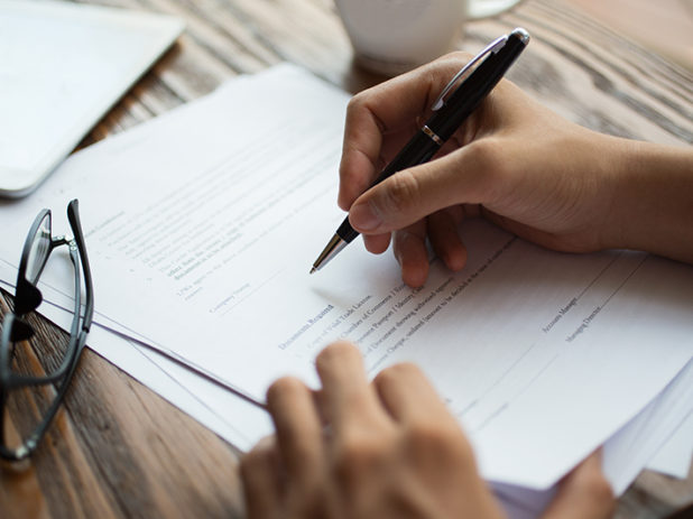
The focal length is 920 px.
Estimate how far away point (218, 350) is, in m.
0.351
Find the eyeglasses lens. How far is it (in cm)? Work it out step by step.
Pixel: (38, 250)
Edges: (30, 281), (48, 214)
Apparent span = sqrt((48 - 30)^2 + (281 - 214)^2) = 69 px
Real span: about 2.9 cm
Distance from the camera = focal length * real span / apparent span = 920 * 2.9 / 69 = 38.7 cm
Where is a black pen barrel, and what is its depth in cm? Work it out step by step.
Pixel: (398, 164)
Edges: (339, 235), (428, 136)
Apparent span = sqrt((428 - 339)^2 + (235 - 136)^2) = 133 px
Real span: about 5.5 cm
Distance from the camera = focal length * real span / apparent span = 920 * 5.5 / 133 = 38.0 cm
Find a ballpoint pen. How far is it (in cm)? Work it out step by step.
Pixel: (443, 120)
Edges: (311, 272), (521, 30)
Apparent span = sqrt((521 - 311)^2 + (272 - 30)^2) = 320 px
Real span: about 13.1 cm
Distance from the camera = focal length * real span / apparent span = 920 * 13.1 / 320 = 37.7 cm
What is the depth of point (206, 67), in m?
0.509
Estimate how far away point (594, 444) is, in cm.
31.6
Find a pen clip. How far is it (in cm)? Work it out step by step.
Pixel: (467, 67)
Edges: (432, 108), (507, 35)
Apparent span = sqrt((507 - 432)^2 + (108 - 35)^2) = 105 px
Real span: about 4.2 cm
Distance from the camera = focal length * real span / apparent span = 920 * 4.2 / 105 = 36.8 cm
